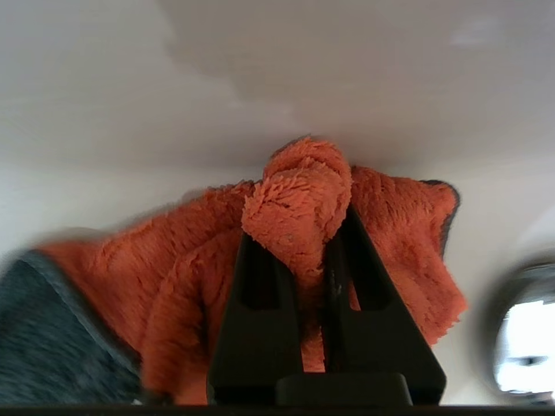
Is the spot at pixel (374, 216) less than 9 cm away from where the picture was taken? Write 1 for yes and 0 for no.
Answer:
0
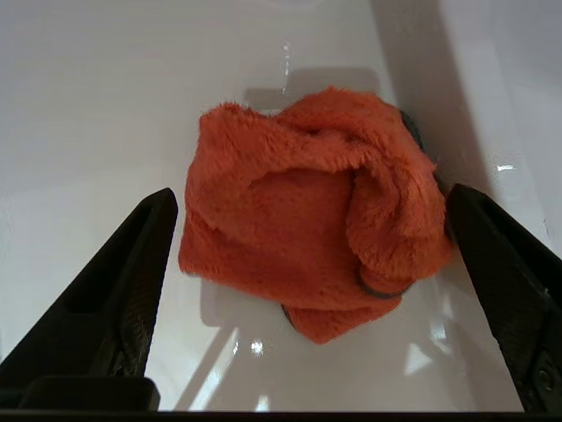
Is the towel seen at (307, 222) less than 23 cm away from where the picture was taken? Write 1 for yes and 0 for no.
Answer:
1
